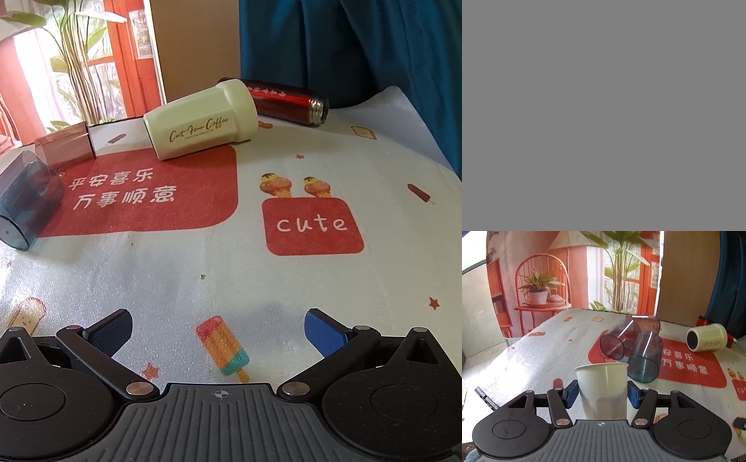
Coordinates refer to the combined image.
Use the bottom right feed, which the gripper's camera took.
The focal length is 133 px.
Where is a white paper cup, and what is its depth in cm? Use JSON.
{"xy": [603, 387], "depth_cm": 11.9}
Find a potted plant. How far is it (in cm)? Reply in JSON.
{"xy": [538, 288], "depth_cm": 67.6}
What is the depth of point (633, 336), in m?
0.28
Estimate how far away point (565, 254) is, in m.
0.54
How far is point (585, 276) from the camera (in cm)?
62.3
